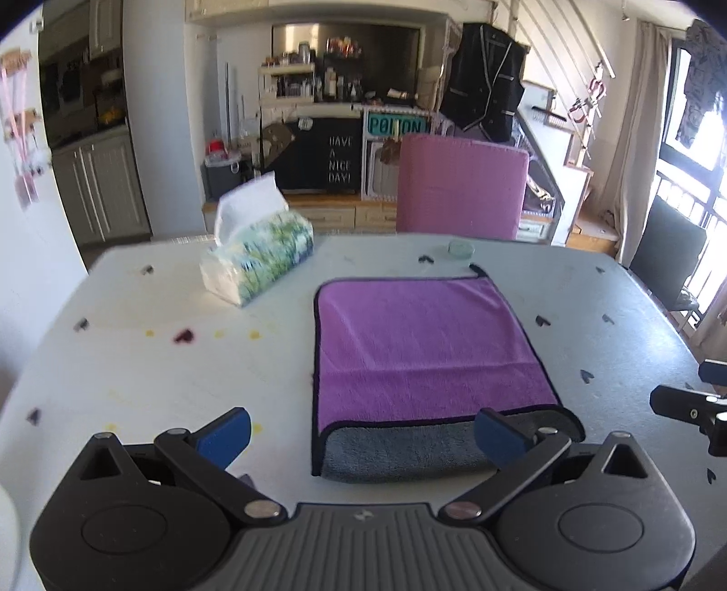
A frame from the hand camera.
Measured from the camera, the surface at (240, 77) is 1682 mm away.
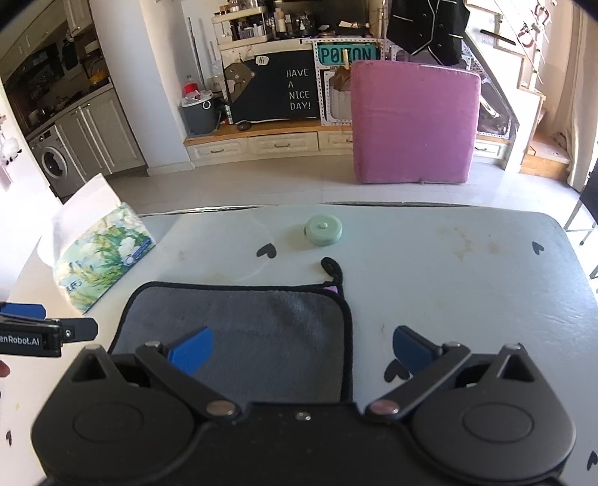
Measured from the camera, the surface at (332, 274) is 332 mm away.
